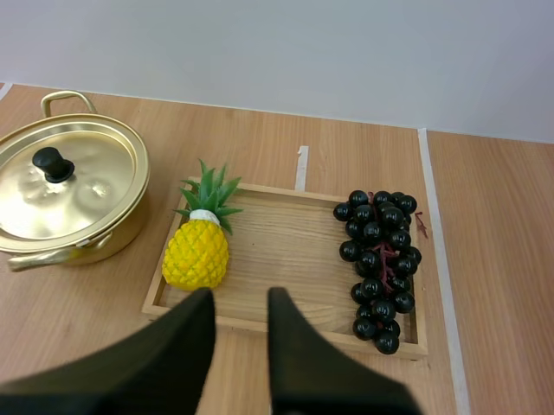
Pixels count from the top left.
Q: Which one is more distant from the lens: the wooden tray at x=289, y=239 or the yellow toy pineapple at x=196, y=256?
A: The wooden tray
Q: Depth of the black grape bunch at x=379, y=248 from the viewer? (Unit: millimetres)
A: 332 mm
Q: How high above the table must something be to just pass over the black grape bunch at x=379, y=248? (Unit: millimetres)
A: 71 mm
